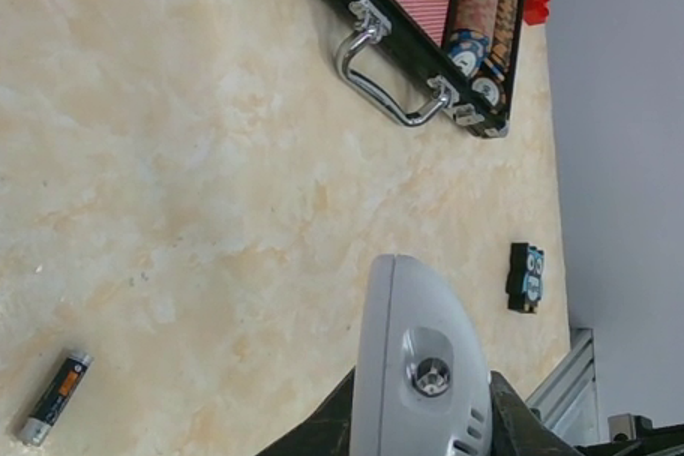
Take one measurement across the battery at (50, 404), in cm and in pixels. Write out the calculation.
Physical size ~ 4.2 cm
Opposite edges: (27, 443), (81, 353)
Apparent size = sqrt((81 - 27)**2 + (443 - 353)**2) = 105 px
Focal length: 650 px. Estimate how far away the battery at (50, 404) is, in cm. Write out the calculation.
Distance = focal length * physical size / apparent size = 650 * 4.2 / 105 = 26.0 cm
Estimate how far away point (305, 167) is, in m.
0.41
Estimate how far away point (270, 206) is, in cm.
38.4
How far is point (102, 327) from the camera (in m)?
0.30
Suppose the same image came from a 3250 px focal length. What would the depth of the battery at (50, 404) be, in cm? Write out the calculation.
Distance = focal length * physical size / apparent size = 3250 * 4.2 / 105 = 130.0 cm
